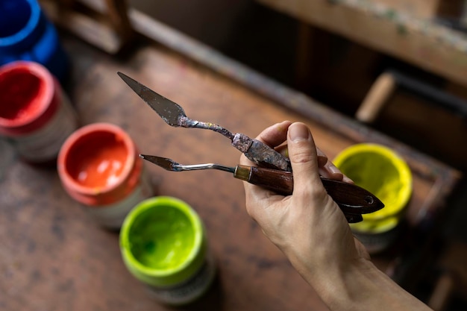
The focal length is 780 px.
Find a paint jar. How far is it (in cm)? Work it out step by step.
Pixel: (381, 185)
Endpoints: (371, 144), (387, 247)
Apparent size = sqrt((387 - 371)^2 + (247 - 144)^2) = 104 px
True size ≈ 9.2 cm
Depth = focal length * true size / apparent size = 780 * 9.2 / 104 = 69.0 cm
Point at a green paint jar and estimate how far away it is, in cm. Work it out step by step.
Pixel: (167, 250)
Endpoints: (142, 201), (193, 300)
Apparent size = sqrt((193 - 142)^2 + (300 - 201)^2) = 111 px
True size ≈ 9.4 cm
Depth = focal length * true size / apparent size = 780 * 9.4 / 111 = 66.1 cm
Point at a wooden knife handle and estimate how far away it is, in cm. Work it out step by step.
Pixel: (333, 189)
Endpoints: (235, 171), (383, 205)
Apparent size = sqrt((383 - 235)^2 + (205 - 171)^2) = 152 px
True size ≈ 10.4 cm
Depth = focal length * true size / apparent size = 780 * 10.4 / 152 = 53.4 cm
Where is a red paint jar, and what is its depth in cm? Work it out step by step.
Pixel: (104, 172)
Endpoints: (80, 128), (126, 215)
Apparent size = sqrt((126 - 80)^2 + (215 - 128)^2) = 98 px
True size ≈ 8.8 cm
Depth = focal length * true size / apparent size = 780 * 8.8 / 98 = 70.0 cm
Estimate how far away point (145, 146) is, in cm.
76.1
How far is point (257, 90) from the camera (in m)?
0.777
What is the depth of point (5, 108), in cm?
73.6
